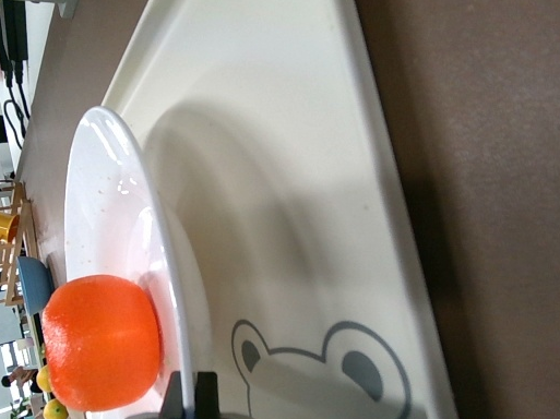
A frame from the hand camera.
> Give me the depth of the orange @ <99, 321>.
20.5 cm.
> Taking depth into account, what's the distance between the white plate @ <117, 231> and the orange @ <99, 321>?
7.7 cm.
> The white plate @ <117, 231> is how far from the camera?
26.6 cm.
